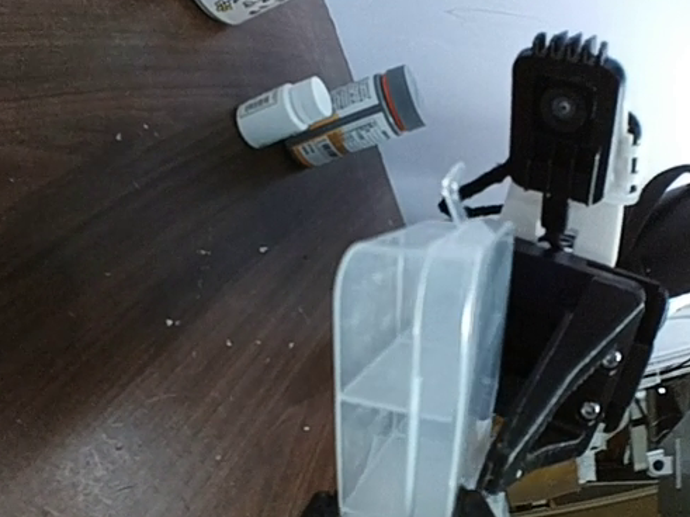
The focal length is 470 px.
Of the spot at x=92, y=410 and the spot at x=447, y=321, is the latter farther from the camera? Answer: no
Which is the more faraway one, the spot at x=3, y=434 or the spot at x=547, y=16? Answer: I think the spot at x=547, y=16.
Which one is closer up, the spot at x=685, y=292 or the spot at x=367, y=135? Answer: The spot at x=685, y=292 sits closer.
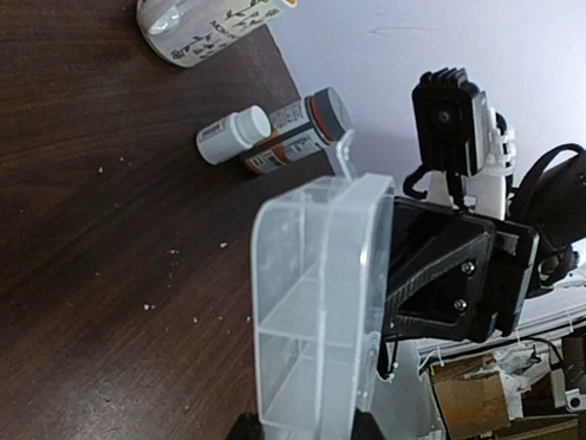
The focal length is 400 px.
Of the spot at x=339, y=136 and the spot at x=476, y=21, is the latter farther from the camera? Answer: yes
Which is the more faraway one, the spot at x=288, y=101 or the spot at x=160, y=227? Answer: I think the spot at x=288, y=101.
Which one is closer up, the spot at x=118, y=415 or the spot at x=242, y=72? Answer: The spot at x=118, y=415 sits closer.
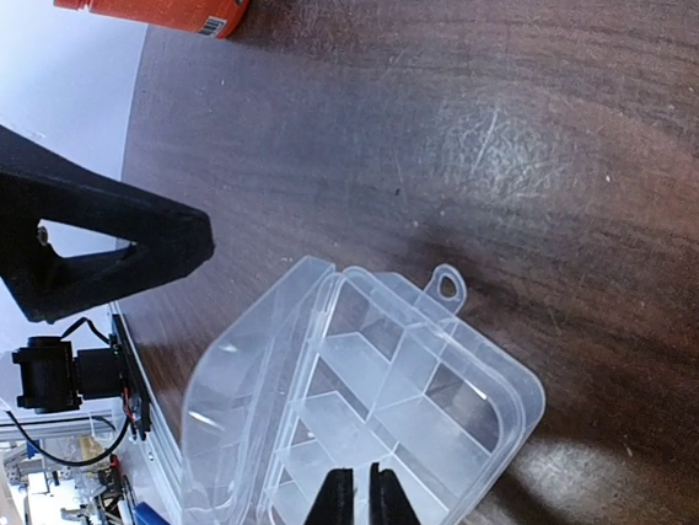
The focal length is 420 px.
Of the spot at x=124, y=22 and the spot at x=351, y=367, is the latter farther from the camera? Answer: no
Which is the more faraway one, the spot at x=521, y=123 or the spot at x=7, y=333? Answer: I think the spot at x=7, y=333.
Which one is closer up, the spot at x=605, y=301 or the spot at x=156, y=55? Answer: The spot at x=605, y=301 sits closer.
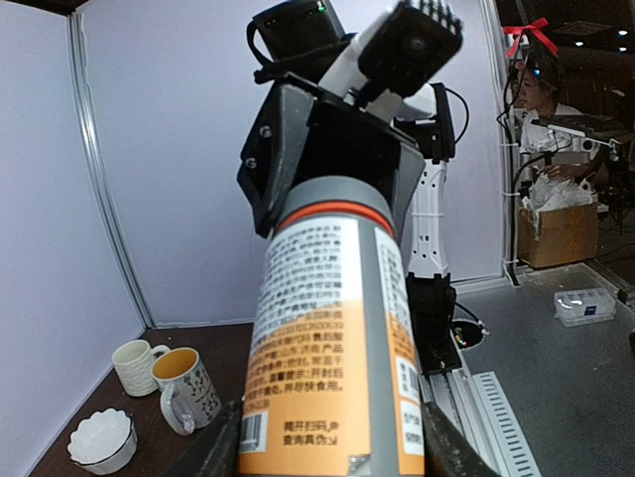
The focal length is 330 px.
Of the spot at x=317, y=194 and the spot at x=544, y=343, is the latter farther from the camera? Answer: yes
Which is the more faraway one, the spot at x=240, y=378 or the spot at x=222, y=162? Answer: I think the spot at x=222, y=162.
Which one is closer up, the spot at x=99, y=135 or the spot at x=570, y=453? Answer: The spot at x=570, y=453 sits closer.
